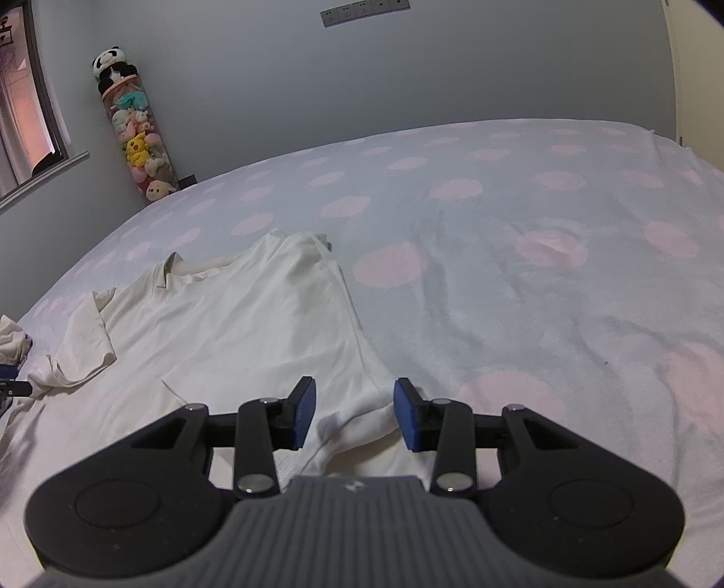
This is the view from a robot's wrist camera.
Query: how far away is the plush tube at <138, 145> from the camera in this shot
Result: around 169.0 centimetres
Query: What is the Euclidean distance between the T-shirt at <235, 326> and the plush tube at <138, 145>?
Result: around 226.6 centimetres
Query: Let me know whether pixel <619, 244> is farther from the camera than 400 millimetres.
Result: nope
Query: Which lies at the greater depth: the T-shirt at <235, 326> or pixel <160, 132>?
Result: pixel <160, 132>
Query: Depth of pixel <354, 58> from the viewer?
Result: around 140.1 centimetres
